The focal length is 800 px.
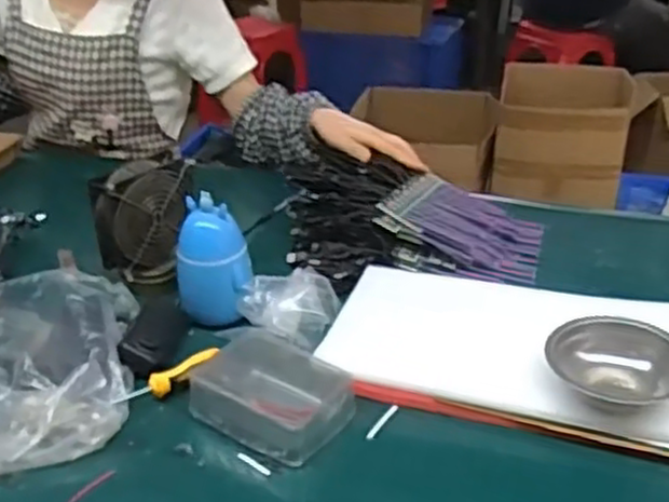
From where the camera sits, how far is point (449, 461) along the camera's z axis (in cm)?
74.5

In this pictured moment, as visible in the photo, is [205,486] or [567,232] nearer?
[205,486]

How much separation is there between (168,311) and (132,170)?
6.87 inches

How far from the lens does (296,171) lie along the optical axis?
126.5 centimetres

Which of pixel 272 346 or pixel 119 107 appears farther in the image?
pixel 119 107

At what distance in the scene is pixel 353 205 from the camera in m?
1.028

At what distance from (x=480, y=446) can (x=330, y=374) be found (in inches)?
6.26

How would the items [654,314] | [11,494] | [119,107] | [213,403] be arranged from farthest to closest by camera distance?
[119,107], [654,314], [213,403], [11,494]

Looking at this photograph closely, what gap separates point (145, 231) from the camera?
0.952 meters

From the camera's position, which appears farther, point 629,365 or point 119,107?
point 119,107

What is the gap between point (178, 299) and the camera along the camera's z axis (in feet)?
3.106

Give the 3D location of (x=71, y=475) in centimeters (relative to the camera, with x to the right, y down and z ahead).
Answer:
(-23.7, 20.3, 70.8)

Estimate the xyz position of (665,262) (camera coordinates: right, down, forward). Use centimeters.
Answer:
(41.7, 1.6, 101.4)

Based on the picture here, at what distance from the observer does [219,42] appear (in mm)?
1327

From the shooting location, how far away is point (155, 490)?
27.30 inches

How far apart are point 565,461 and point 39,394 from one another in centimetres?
49.9

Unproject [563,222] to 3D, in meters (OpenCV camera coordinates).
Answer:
(0.318, -0.038, 1.120)

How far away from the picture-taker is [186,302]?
3.043 ft

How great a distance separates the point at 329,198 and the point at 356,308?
0.202m

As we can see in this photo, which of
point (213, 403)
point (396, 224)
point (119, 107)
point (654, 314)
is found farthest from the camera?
point (119, 107)

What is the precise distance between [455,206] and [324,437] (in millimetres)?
419

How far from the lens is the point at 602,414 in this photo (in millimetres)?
735

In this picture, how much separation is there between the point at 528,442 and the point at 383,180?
0.451 metres
